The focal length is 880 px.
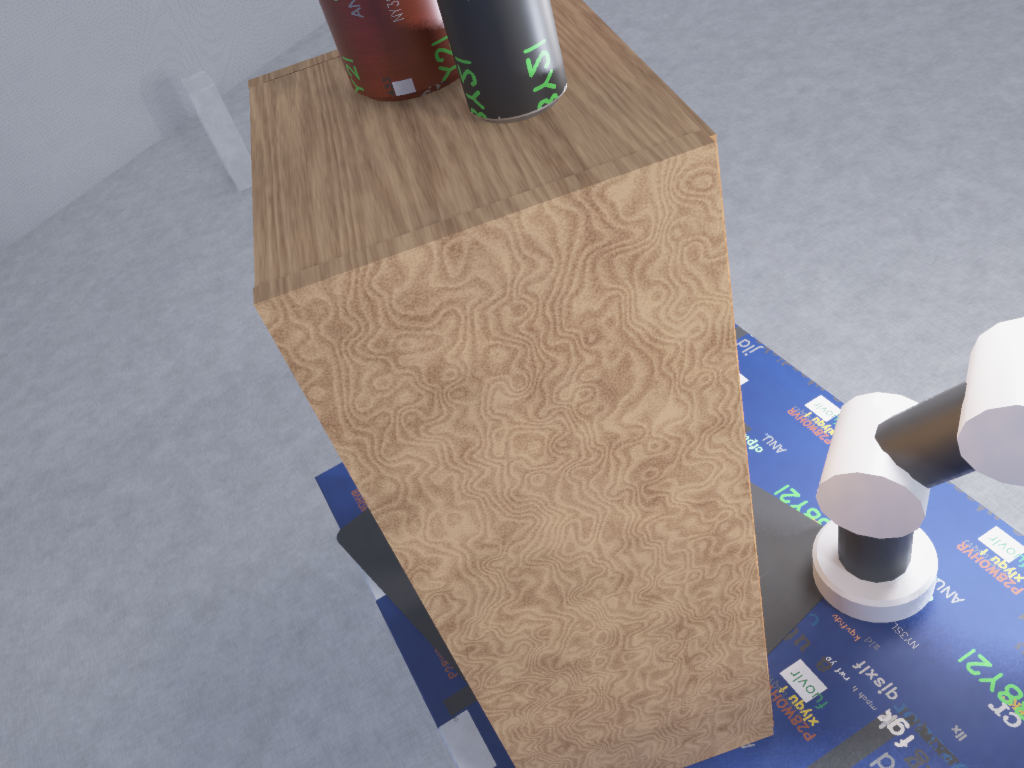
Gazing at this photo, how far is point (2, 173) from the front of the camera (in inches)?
139.12

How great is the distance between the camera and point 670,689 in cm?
68.0

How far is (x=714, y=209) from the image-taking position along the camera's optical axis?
1.340ft

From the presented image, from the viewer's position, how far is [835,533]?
2.826 feet

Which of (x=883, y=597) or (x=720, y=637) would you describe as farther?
(x=883, y=597)

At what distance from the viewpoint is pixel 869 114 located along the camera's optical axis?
9.037 ft

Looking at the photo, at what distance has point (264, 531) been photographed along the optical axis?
6.880ft

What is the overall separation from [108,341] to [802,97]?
243.1cm

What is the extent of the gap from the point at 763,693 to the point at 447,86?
534 millimetres

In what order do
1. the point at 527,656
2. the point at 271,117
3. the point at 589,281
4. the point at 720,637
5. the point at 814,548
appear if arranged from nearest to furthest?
the point at 589,281
the point at 271,117
the point at 527,656
the point at 720,637
the point at 814,548

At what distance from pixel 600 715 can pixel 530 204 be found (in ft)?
1.473

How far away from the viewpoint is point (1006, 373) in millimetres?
615

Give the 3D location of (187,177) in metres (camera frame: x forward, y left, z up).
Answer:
(3.674, 1.355, 0.862)

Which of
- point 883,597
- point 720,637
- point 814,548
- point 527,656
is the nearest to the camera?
point 527,656

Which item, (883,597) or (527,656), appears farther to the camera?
(883,597)

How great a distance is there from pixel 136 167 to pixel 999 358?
12.914ft

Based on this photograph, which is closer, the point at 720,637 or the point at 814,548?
the point at 720,637

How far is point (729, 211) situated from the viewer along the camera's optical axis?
2566mm

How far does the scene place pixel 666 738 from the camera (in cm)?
73.0

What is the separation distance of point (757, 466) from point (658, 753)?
1.191ft

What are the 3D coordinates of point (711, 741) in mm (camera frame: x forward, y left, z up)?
(753, -171, -306)

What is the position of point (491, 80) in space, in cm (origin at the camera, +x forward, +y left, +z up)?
(42.9, 1.0, 14.8)

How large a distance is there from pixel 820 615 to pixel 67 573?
192.5 centimetres
